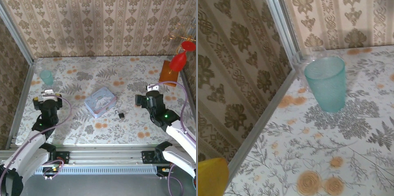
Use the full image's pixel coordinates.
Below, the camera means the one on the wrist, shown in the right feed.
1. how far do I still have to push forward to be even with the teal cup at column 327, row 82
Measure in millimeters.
216 millimeters
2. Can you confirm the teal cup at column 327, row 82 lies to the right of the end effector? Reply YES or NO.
YES
